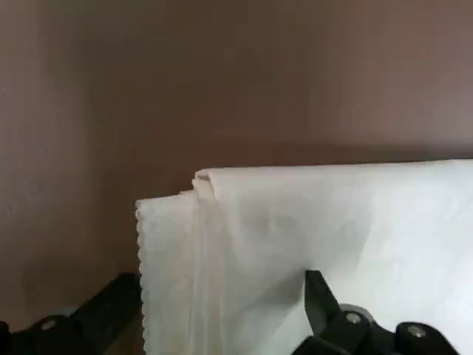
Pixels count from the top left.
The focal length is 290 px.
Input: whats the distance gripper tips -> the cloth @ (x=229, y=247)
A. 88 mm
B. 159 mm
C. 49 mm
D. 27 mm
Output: D
